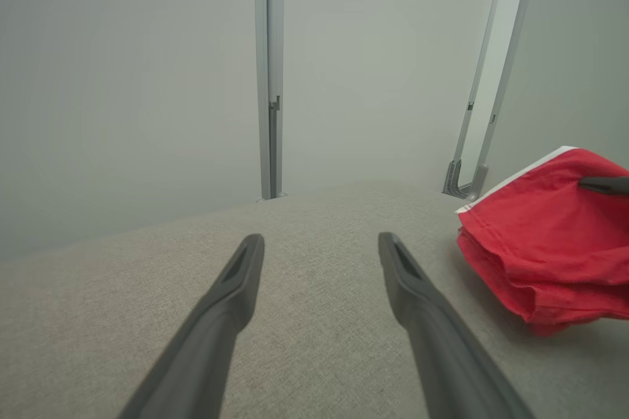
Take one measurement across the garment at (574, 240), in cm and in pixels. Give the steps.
True size: about 15.2 cm
Endpoints: (528, 167), (624, 319)
Apparent size = sqrt((624 - 528)^2 + (319 - 167)^2) = 180 px
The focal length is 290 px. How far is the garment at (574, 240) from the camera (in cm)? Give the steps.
Distance from the camera = focal length * true size / apparent size = 290 * 15.2 / 180 = 24.5 cm
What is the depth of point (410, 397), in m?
0.17
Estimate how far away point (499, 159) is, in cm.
122.6
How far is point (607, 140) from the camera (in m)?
0.91
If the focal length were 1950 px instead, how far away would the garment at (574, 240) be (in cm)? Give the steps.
Distance from the camera = focal length * true size / apparent size = 1950 * 15.2 / 180 = 164.7 cm
